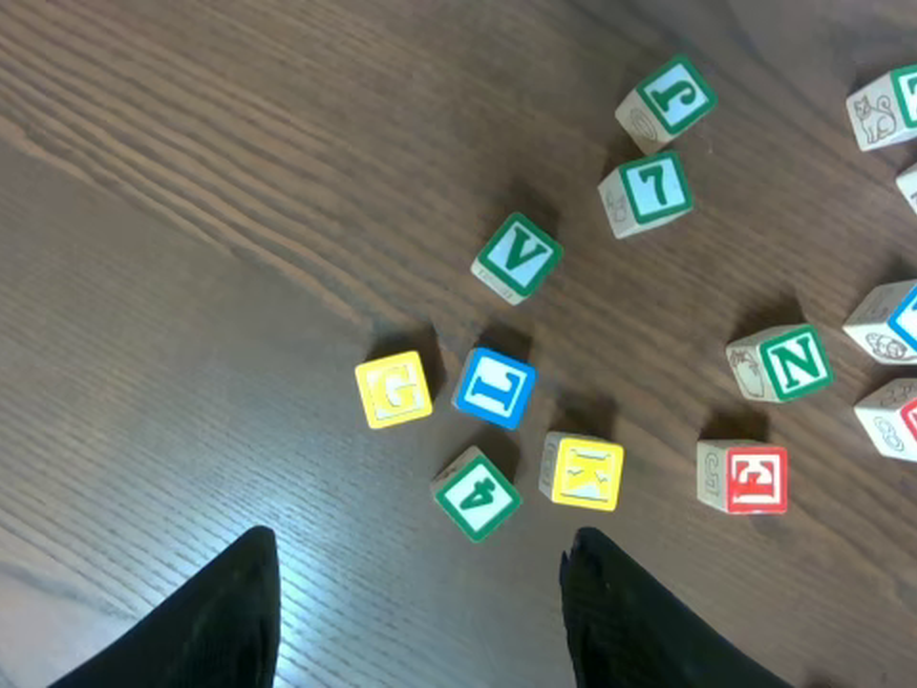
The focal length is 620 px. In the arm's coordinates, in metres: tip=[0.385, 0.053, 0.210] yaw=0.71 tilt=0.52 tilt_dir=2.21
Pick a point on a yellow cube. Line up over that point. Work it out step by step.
Yellow cube: pixel (394, 388)
Where the gripper would land: (396, 439)
Error right in the picture ≈ -0.002 m
Error up in the picture ≈ 0.025 m
Picture right, in the arm's axes = (cos(yaw), sin(yaw)) = (cos(0.71), sin(0.71)) = (0.758, 0.652)
Picture up, in the arm's axes = (-sin(yaw), cos(yaw)) = (-0.652, 0.758)
Move = error right * picture right + error up * picture up = -0.002 * (0.758, 0.652) + 0.025 * (-0.652, 0.758) = (-0.018, 0.018) m
Goal = tip + move = (0.385, 0.053) + (-0.018, 0.018) = (0.367, 0.071) m
Distance to move = sqrt((-0.018)^2 + 0.018^2) = 0.025 m
Already lined up (within 0.02 m)? 0.025 >= 0.02, so no
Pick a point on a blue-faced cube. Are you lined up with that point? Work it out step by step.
Blue-faced cube: pixel (495, 385)
Where the gripper would land: (396, 439)
Error right in the picture ≈ 0.045 m
Error up in the picture ≈ 0.027 m
Picture right, in the arm's axes = (cos(yaw), sin(yaw)) = (cos(0.71), sin(0.71)) = (0.758, 0.652)
Picture up, in the arm's axes = (-sin(yaw), cos(yaw)) = (-0.652, 0.758)
Move = error right * picture right + error up * picture up = 0.045 * (0.758, 0.652) + 0.027 * (-0.652, 0.758) = (0.017, 0.050) m
Goal = tip + move = (0.385, 0.053) + (0.017, 0.050) = (0.402, 0.103) m
Distance to move = sqrt(0.017^2 + 0.050^2) = 0.053 m
Lined up (within 0.02 m)? 0.053 >= 0.02, so no
